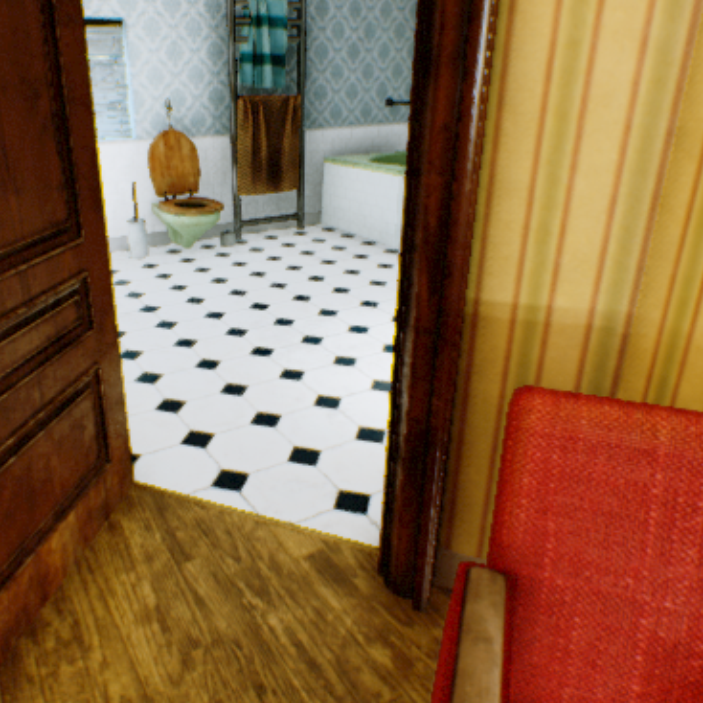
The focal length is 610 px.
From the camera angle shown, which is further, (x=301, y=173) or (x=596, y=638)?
(x=301, y=173)

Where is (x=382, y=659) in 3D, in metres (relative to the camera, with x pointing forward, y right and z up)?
(2.09, 0.08, -1.00)

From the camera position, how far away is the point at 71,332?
2.14 m

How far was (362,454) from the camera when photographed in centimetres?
317

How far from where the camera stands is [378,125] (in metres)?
8.00

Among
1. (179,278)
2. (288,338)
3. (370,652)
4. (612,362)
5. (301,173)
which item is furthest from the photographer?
(301,173)

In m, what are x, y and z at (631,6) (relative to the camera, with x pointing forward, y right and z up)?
(1.58, 0.67, 0.84)

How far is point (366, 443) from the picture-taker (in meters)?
3.27

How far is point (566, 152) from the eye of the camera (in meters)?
1.74

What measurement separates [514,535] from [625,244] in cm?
92

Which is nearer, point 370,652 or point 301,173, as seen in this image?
point 370,652

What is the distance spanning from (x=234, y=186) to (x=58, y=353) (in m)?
5.21

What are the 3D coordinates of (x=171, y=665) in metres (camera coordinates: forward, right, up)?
(1.98, -0.60, -1.02)

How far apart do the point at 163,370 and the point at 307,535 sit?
179cm

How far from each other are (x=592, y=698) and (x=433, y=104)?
1392mm

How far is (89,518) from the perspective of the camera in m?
2.40

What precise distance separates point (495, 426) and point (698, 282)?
2.34ft

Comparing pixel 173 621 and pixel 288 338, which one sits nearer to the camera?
pixel 173 621

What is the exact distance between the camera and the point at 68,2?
6.22 ft

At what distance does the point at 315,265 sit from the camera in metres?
6.23

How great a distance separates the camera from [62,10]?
1.87 metres

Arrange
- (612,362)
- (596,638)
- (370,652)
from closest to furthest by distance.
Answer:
(596,638)
(612,362)
(370,652)

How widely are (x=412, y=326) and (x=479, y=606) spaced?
922mm
